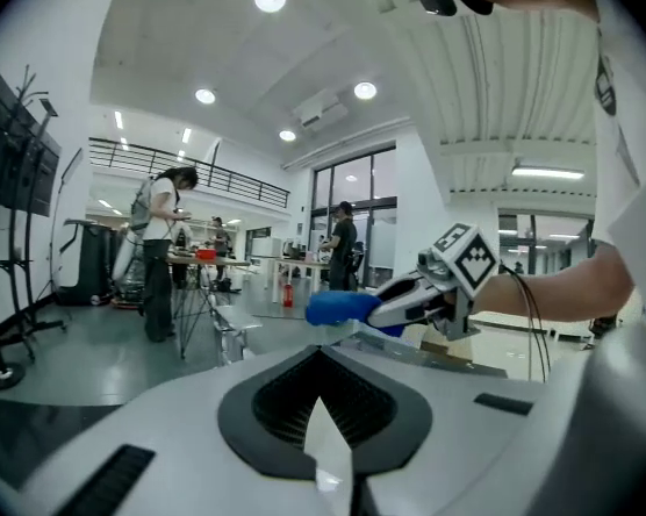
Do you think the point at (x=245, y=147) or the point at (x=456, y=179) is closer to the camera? The point at (x=456, y=179)
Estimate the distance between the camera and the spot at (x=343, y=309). About 0.7 feet
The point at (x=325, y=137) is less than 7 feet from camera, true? No
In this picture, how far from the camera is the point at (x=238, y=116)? About 15.1 feet
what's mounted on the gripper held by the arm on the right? A cube with black and white markers
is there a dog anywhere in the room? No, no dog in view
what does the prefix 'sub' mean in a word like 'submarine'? It means under or below.
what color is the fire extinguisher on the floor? Red
